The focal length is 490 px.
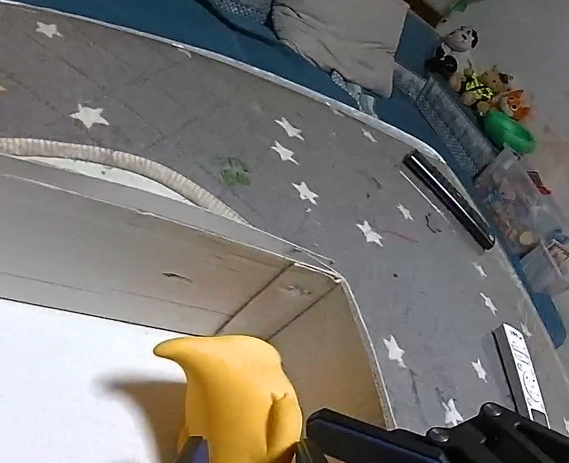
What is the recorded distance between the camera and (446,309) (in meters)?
0.43

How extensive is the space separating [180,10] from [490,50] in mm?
1656

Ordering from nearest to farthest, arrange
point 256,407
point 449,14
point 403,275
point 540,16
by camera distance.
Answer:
point 256,407 → point 403,275 → point 540,16 → point 449,14

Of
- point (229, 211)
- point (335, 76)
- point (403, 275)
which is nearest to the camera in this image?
point (229, 211)

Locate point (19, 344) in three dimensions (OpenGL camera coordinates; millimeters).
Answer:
(-107, -42, -172)

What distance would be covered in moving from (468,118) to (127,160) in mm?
2116

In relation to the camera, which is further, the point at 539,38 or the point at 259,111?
the point at 539,38

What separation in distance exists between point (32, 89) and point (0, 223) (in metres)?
0.17

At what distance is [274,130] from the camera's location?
43.8 centimetres

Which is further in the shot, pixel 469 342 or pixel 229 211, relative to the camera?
pixel 469 342

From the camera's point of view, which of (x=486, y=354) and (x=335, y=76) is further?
(x=335, y=76)

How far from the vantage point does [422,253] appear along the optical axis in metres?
0.47

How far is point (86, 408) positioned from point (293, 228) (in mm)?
211

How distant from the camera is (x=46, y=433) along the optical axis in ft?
0.51

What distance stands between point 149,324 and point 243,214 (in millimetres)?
128

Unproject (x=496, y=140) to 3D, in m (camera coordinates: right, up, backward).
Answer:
(0.951, 0.446, -2.041)

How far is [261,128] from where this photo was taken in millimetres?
426

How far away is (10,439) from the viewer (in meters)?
0.14

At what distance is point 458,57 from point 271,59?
125.3cm

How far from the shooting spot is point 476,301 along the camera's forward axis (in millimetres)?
490

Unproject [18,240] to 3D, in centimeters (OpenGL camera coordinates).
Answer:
(-9.8, 0.1, -16.1)

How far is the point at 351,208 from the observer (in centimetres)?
42.9

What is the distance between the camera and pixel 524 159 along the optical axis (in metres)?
2.07
